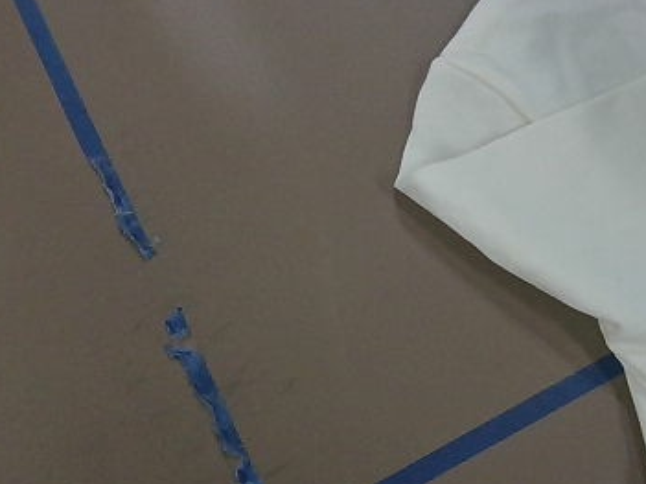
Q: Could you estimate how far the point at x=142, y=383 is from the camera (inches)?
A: 15.2 in.
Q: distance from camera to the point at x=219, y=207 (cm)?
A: 40.9 cm.
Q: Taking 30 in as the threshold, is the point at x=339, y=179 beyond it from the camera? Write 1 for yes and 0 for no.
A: 0
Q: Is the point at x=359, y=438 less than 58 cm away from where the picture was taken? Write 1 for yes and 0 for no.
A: 1
